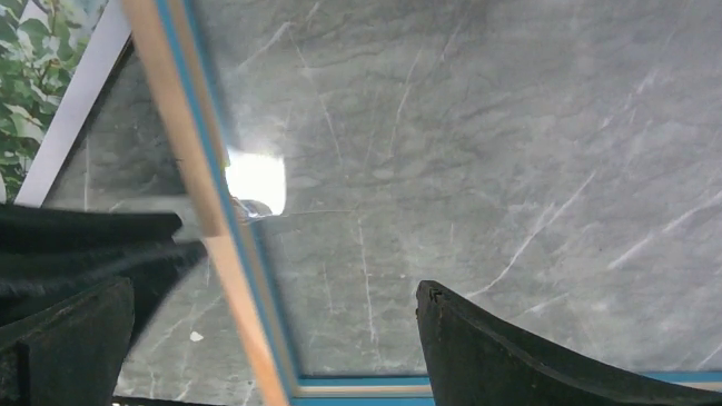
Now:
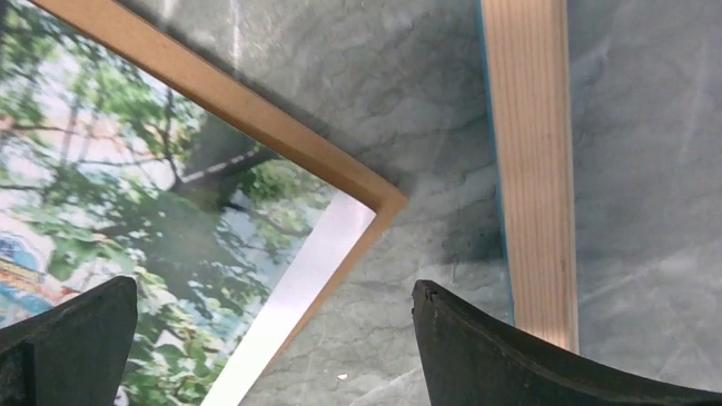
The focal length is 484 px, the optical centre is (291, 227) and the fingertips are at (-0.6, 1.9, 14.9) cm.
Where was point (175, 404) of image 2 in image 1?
[39, 97]
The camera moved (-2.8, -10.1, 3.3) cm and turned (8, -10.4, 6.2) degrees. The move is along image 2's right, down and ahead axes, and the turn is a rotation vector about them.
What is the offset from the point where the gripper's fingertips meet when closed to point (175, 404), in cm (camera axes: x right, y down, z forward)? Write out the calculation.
Same point in image 1: (39, 97)
Lens distortion: small
With the camera's turn undone = (39, 97) rotated by (-8, 10.4, -6.2) degrees = (139, 195)
Shift in y = 195 - 404 = -209 px
Pixels from centre = 195 - 227 = -32 px
Depth = (focal length · move down - pixels from centre · move ahead) / shift = (484 · (-10.1) - (-32) · 3.3) / (-209) = (-4888.4 - (-105.6)) / (-209) = -4782.8 / (-209) = 22.9 cm
Right of the camera = (x - centre x) · depth / focal length = (175 - 291) · 22.9 / 484 = -5.5 cm
Down from the camera = (y - centre y) · depth / focal length = (404 - 227) · 22.9 / 484 = 8.4 cm
From the fingertips = (right, down, depth) - fingertips = (-5.5, 8.4, 22.9) - (-0.6, 1.9, 14.9) = (-4.9, 6.5, 8.0) cm
Would the fingertips close on that exact spot? no
